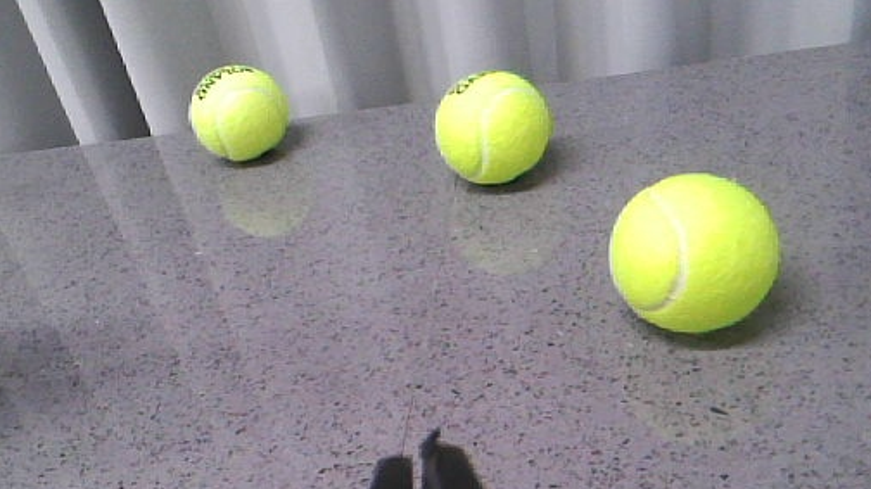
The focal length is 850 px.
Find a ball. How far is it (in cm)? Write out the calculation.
Position in the image: (695, 251)
Endpoints: (659, 182), (730, 324)
Size in pixels = √((730 - 659)² + (324 - 182)²) = 159 px
Physical size ≈ 6.5 cm
Depth = focal length × physical size / size in pixels = 850 × 6.5 / 159 = 34.7 cm
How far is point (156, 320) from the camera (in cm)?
46.1
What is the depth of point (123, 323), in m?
0.466
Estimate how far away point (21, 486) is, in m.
0.369
